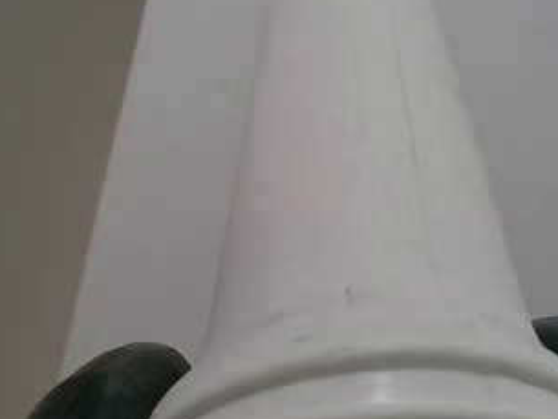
Measure the straight-line distance from the point at x=366, y=359 to the point at x=328, y=311. Answer in mm. 6 millimeters
I'd like the distance from the camera to the point at x=385, y=165. Answer in mm. 72 millimeters
How much distance separates the camera from the point at x=328, y=311, in mm? 61 millimeters
How much is the distance from the point at x=416, y=313 to the point at x=385, y=165, in mm? 17 millimeters
How far is the point at x=366, y=359 from where the picture was taken, in mm? 56 millimeters
What's the 3D distance the point at x=295, y=70 to the point at x=310, y=198, in mm? 22 millimeters
How far is the point at x=295, y=70 from where the picture was taken, in mm? 87 millimeters
What is the distance between the camera and the point at x=310, y=198, in mm? 71 millimeters
